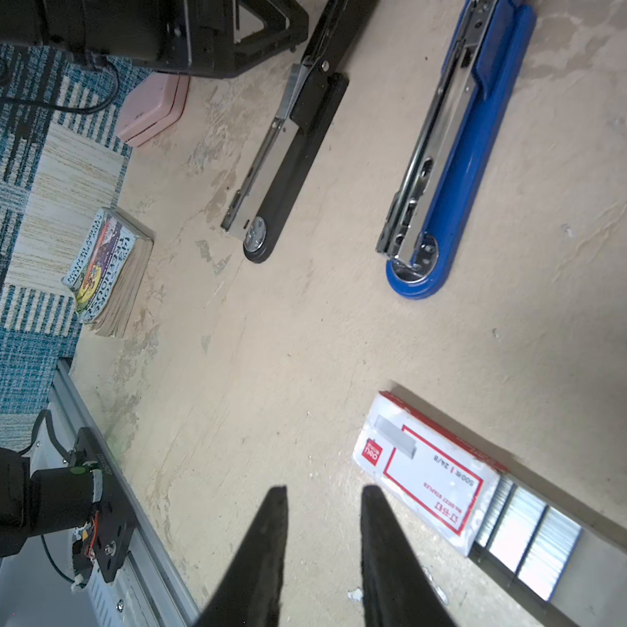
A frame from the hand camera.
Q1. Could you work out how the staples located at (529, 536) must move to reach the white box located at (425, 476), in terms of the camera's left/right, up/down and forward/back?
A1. Left 0.036 meters, up 0.012 meters, forward 0.025 meters.

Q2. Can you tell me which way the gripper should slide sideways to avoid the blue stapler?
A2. Left.

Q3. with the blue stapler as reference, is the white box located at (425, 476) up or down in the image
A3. Down.

